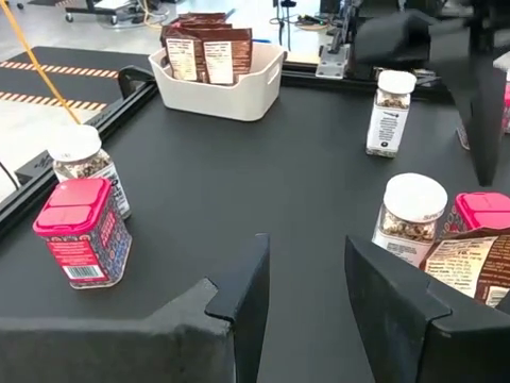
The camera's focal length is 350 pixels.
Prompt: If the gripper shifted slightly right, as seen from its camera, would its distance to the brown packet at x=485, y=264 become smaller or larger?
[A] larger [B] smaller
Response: [B] smaller

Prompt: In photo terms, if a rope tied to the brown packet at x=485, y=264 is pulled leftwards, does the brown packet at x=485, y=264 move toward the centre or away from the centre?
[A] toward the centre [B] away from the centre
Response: [A] toward the centre

